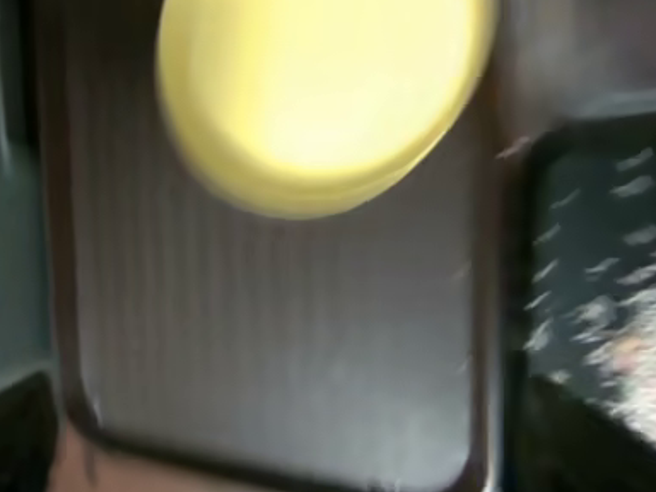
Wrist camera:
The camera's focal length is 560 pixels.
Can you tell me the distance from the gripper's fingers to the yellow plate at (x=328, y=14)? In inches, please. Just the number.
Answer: 10.1
